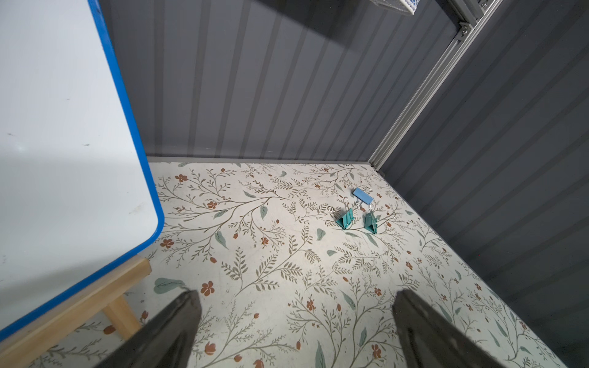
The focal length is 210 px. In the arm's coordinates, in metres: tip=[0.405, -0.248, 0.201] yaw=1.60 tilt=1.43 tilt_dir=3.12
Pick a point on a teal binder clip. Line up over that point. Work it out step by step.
Teal binder clip: at (344, 221)
Where the gripper would land: below the image
Gap right in the image ≈ 0.175 m
Gap up in the image ≈ 0.264 m
Image right, in the arm's axes = (cos(yaw), sin(yaw)) = (cos(1.60), sin(1.60)) = (-0.029, 1.000)
Image up, in the arm's axes = (-sin(yaw), cos(yaw)) = (-1.000, -0.029)
Move = gap right * image right + gap up * image up = 0.175 * (-0.029, 1.000) + 0.264 * (-1.000, -0.029) = (-0.269, 0.167) m
Target = tip + move = (0.405, -0.248) + (-0.269, 0.167) = (0.136, -0.081) m
Length of the move = sqrt((-0.269)^2 + 0.167^2) = 0.317 m
Lined up to begin with (within 0.02 m)? 0.317 >= 0.02, so no
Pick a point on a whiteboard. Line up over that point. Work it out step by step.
Whiteboard: at (82, 215)
Where the gripper would land: below the image
Gap right in the image ≈ -0.136 m
Gap up in the image ≈ 0.055 m
Image right, in the arm's axes = (cos(yaw), sin(yaw)) = (cos(1.60), sin(1.60)) = (-0.029, 1.000)
Image up, in the arm's axes = (-sin(yaw), cos(yaw)) = (-1.000, -0.029)
Move = gap right * image right + gap up * image up = -0.136 * (-0.029, 1.000) + 0.055 * (-1.000, -0.029) = (-0.051, -0.138) m
Target = tip + move = (0.405, -0.248) + (-0.051, -0.138) = (0.354, -0.386) m
Length of the move = sqrt((-0.051)^2 + (-0.138)^2) = 0.147 m
Lined up to begin with (within 0.02 m)? 0.147 >= 0.02, so no
